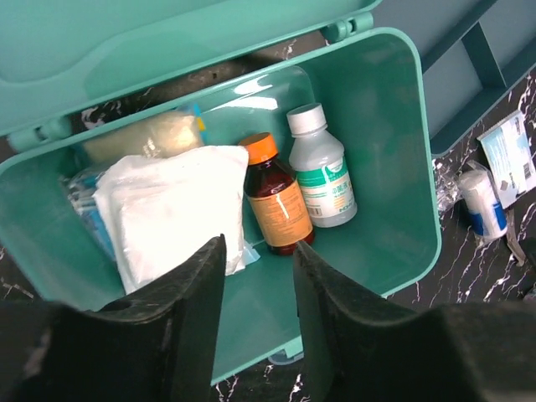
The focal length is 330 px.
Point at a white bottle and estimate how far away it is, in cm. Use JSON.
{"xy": [316, 154], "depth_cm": 25.7}
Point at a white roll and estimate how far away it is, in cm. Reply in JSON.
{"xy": [484, 208], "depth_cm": 35.1}
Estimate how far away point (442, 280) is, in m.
0.406
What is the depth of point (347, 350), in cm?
5.5
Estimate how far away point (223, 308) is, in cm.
24.5
